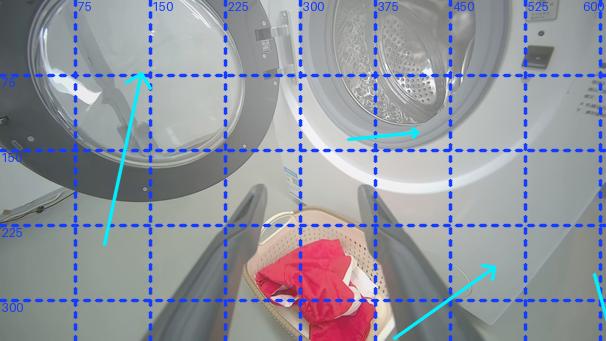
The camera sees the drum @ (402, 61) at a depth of 60.9 cm.
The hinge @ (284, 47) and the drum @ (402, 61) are 34.2 cm apart.
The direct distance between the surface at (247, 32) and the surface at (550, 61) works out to 40.4 cm.
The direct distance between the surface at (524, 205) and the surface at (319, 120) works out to 35.3 cm.
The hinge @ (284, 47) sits 44.8 cm from the camera.
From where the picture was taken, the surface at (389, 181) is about 42.4 cm away.
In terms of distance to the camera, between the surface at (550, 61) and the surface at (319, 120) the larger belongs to the surface at (319, 120).
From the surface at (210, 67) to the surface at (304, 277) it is 38.3 cm.
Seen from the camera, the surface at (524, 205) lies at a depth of 26.9 cm.
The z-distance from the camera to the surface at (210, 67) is 38.3 cm.
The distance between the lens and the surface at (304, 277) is 39.0 cm.
